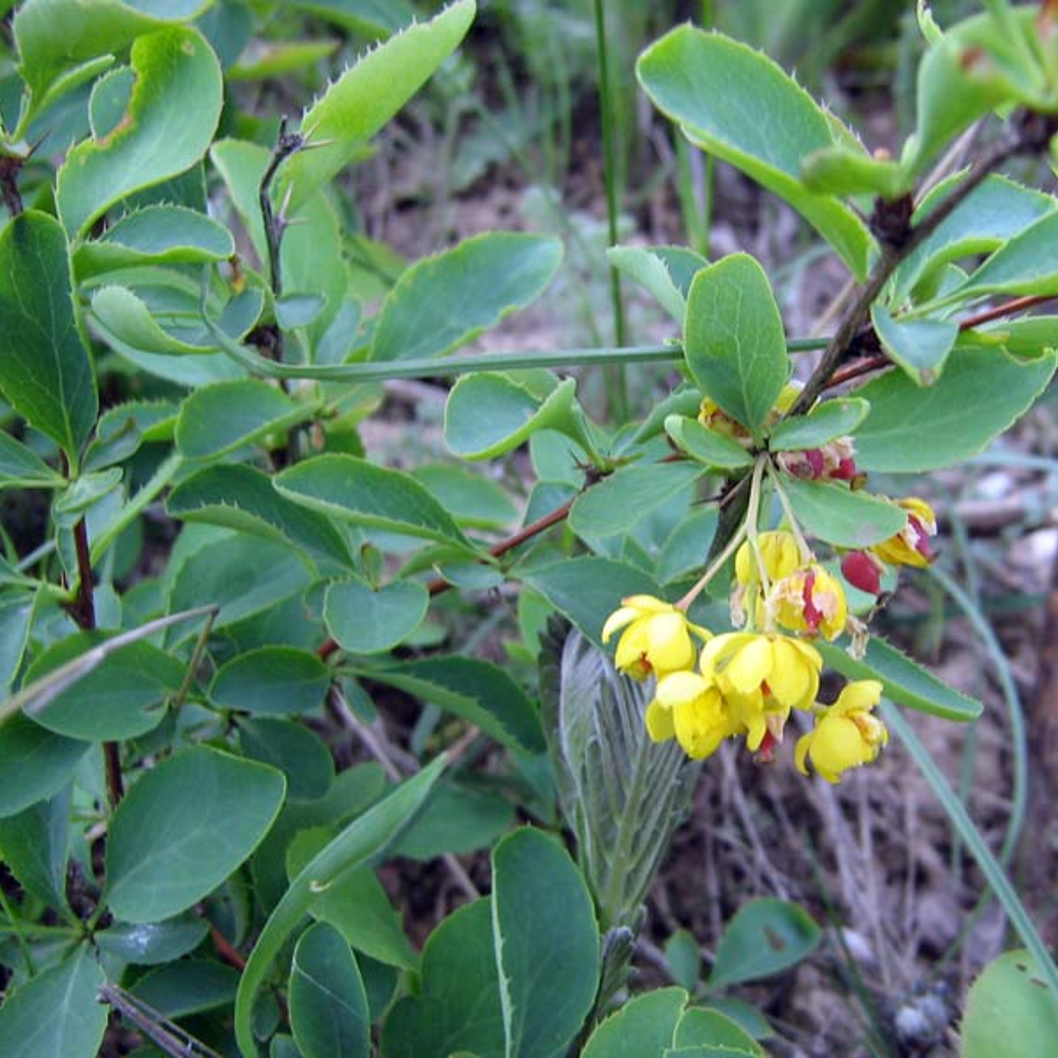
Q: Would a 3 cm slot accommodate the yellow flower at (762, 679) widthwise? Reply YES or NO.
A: YES.
